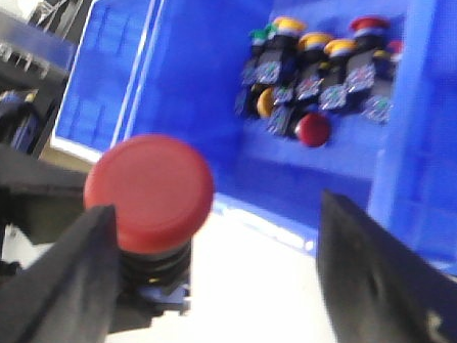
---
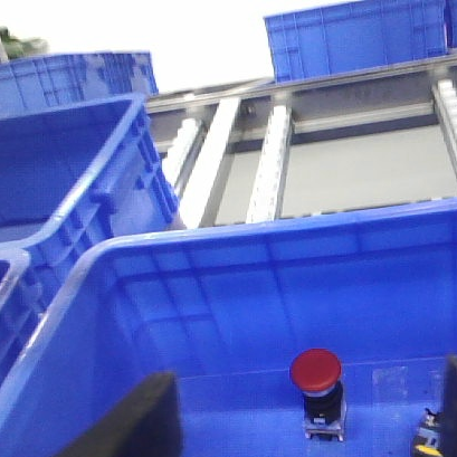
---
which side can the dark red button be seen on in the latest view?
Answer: Right
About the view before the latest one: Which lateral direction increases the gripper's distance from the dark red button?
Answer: Right
